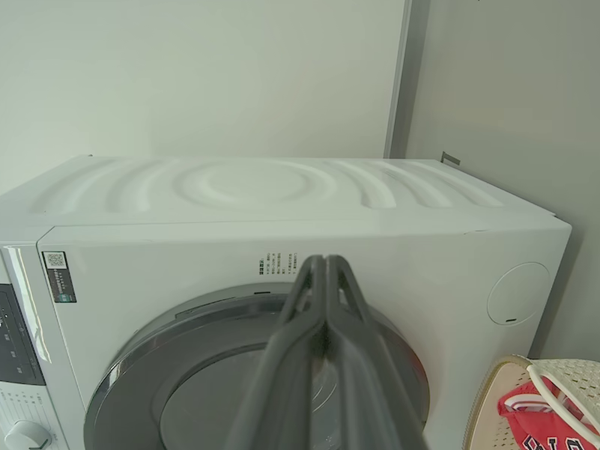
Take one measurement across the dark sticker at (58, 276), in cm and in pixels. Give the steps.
Actual size ≈ 5.7 cm
Endpoints: (52, 251), (65, 301)
Size in the image = √((65 - 52)² + (301 - 251)²) = 52 px
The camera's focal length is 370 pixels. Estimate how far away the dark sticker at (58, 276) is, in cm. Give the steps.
Distance from the camera = focal length · actual size / size in the image = 370 · 5.7 / 52 = 40.6 cm
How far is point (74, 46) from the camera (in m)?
0.75
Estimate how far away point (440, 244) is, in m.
0.44
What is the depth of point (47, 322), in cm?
40.3
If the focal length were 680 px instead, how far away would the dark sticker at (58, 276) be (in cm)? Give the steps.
Distance from the camera = focal length · actual size / size in the image = 680 · 5.7 / 52 = 74.5 cm
